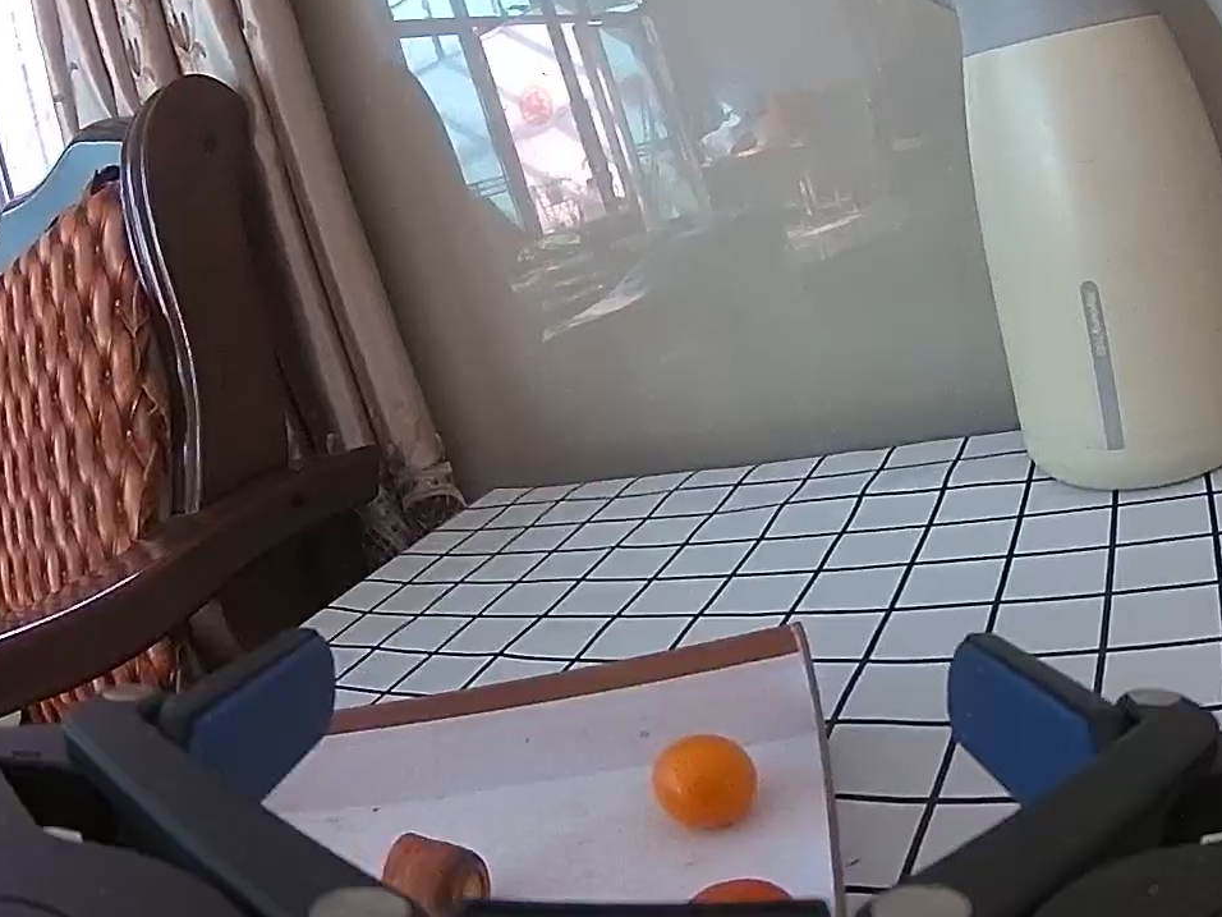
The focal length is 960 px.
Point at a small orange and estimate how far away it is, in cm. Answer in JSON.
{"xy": [702, 782], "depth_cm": 28.0}
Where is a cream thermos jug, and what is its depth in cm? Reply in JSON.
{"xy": [1101, 238], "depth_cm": 38.4}
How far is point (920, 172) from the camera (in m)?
0.548
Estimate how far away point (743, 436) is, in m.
0.667
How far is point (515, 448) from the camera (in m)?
0.774
